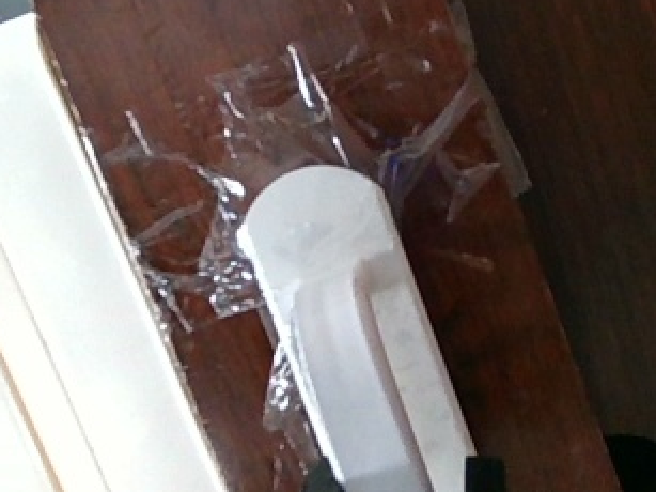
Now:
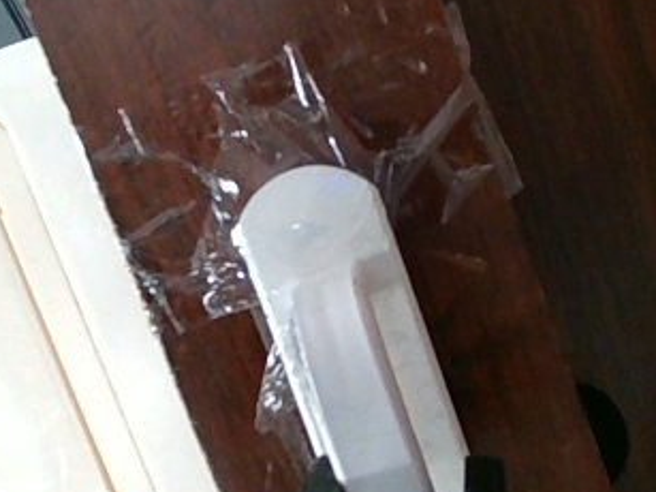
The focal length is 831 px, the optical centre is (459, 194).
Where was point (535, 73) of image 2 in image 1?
[583, 68]
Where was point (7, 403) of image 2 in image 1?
out of view
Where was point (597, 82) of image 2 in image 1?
out of view
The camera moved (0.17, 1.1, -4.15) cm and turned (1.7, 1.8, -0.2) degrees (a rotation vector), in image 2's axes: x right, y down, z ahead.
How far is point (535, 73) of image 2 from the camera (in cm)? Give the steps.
Match in image 1: (583, 68)
Lens distortion: small
With the camera's turn undone = (583, 68) rotated by (-1.7, -1.8, 0.2) degrees = (556, 94)
Shift in x = 556 − 535 = 21 px
Pixels from centre = 556 − 459 = 97 px
Depth = (focal length × move right − pixels from centre × move ahead) / shift = (831 × 0.17 − 97 × (-4.15)) / 21 = (141.27 − (-402.55)) / 21 = 543.82 / 21 = 25.9 cm
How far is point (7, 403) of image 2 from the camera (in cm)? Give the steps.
Match in image 1: out of view, so can't triangulate
Depth ≈ 25.0 cm
